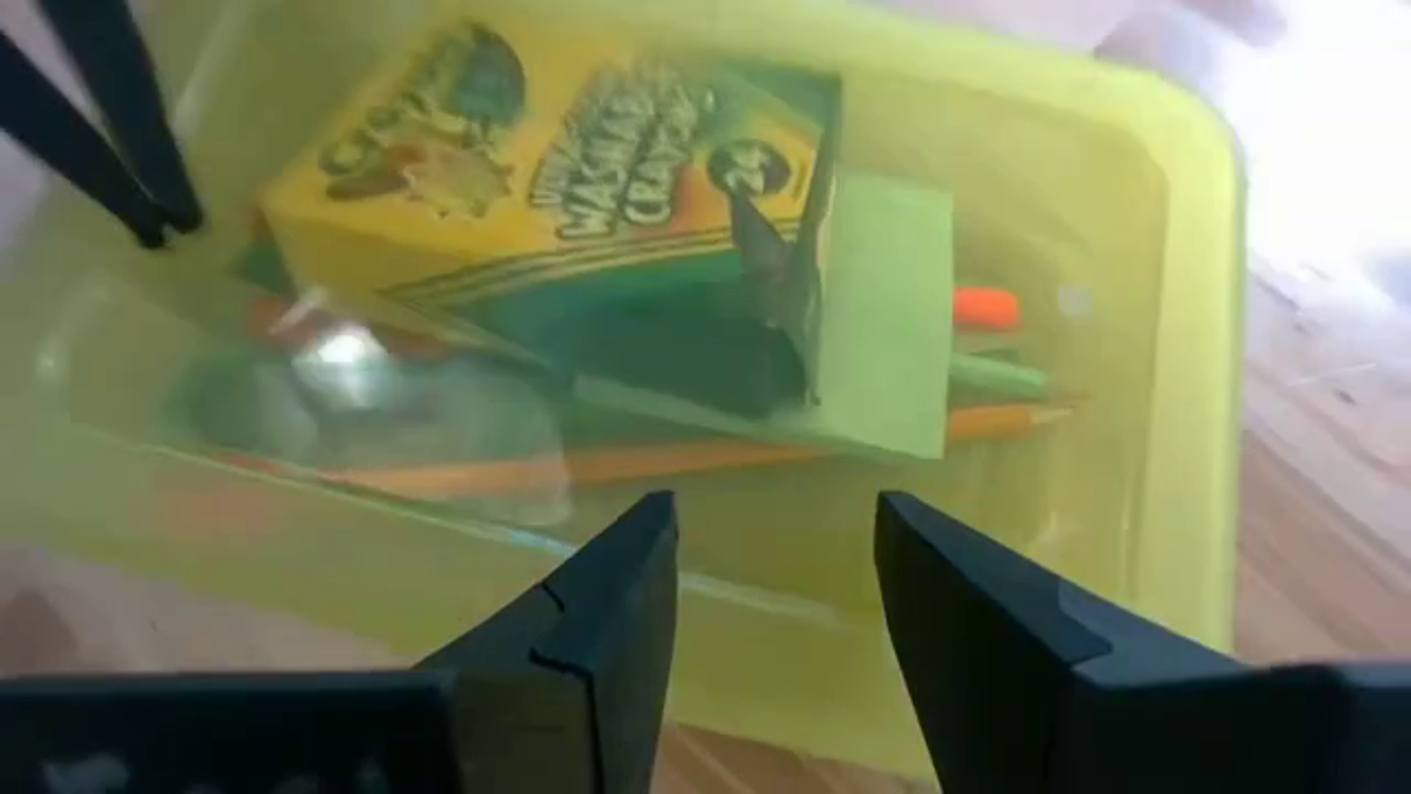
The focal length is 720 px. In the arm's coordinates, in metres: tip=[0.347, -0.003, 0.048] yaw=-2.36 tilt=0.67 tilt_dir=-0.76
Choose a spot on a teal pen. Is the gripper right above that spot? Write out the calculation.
Teal pen: at (997, 376)
Where the gripper would land: (770, 557)
Error right in the image ~ 0.056 m
Error up in the image ~ 0.044 m
Image right, in the arm's axes = (cos(yaw), sin(yaw)) = (cos(-2.36), sin(-2.36)) = (-0.710, -0.704)
Image up, in the arm's axes = (-sin(yaw), cos(yaw)) = (0.704, -0.710)
Move = error right * image right + error up * image up = 0.056 * (-0.710, -0.704) + 0.044 * (0.704, -0.710) = (-0.009, -0.071) m
New position = tip + move = (0.347, -0.003) + (-0.009, -0.071) = (0.338, -0.074) m
Length of the move = sqrt((-0.009)**2 + (-0.071)**2) = 0.072 m
Lined up (within 0.02 m)? 0.072 >= 0.02, so no
